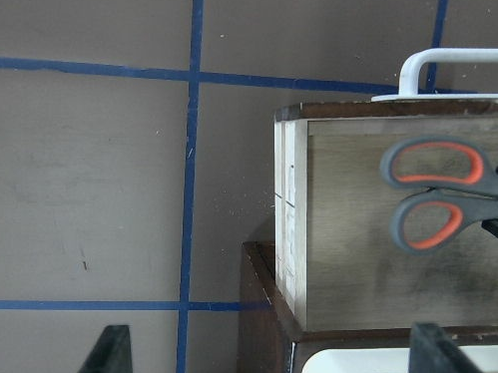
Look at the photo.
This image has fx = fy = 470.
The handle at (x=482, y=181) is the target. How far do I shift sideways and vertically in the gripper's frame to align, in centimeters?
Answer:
Right 15.6 cm, then up 2.8 cm.
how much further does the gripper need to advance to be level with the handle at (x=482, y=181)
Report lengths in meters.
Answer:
0.177 m.
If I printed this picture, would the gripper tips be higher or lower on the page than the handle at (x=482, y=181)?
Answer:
Lower.
